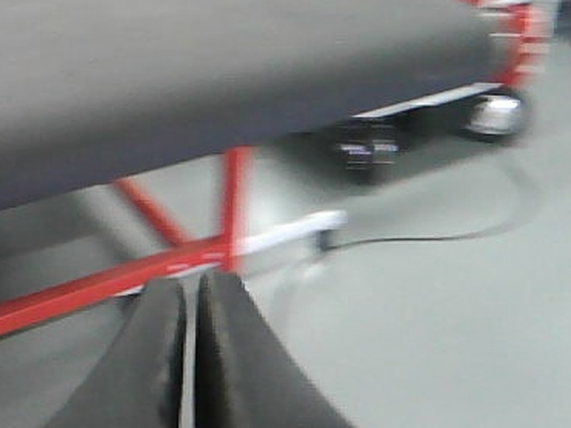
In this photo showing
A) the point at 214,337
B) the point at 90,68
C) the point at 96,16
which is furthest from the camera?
the point at 96,16

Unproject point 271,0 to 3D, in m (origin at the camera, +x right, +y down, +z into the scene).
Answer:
(-0.015, -0.259, 0.910)

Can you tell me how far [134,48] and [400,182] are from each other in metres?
1.429

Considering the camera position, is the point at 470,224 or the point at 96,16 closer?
the point at 96,16

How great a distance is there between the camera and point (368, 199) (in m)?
1.853

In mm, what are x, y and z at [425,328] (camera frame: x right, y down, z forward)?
(274, 225, 1598)

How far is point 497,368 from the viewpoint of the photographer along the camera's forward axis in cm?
151.6

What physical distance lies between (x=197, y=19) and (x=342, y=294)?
32.24 inches

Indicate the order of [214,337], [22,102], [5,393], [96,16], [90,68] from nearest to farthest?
[214,337] → [22,102] → [90,68] → [96,16] → [5,393]

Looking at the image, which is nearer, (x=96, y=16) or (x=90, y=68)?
(x=90, y=68)

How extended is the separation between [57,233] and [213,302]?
1743 mm

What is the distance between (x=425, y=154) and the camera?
7.367 ft

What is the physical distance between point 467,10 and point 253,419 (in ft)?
2.921

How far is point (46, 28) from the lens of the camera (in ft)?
2.616

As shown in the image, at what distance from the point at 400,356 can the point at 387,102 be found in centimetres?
80.4

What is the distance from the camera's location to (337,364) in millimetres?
1368

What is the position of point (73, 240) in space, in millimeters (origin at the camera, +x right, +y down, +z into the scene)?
(-491, 65, 1739)

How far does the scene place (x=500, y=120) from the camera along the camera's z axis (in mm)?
2361

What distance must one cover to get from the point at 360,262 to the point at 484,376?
1.034ft

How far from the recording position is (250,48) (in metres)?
0.771

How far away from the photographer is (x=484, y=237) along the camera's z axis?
188.9 cm

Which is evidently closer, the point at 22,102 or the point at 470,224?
the point at 22,102

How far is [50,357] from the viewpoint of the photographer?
4.345 feet
